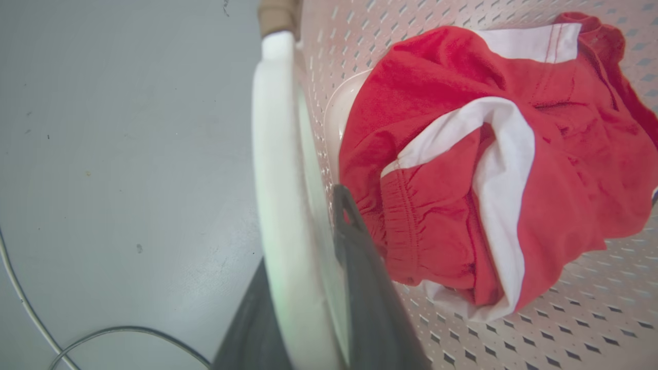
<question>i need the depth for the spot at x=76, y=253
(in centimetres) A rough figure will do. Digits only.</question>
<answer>40</answer>
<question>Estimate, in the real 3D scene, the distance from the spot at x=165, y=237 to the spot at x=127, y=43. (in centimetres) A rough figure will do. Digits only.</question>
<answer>34</answer>
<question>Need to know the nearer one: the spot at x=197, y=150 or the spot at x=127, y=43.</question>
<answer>spot at x=197, y=150</answer>
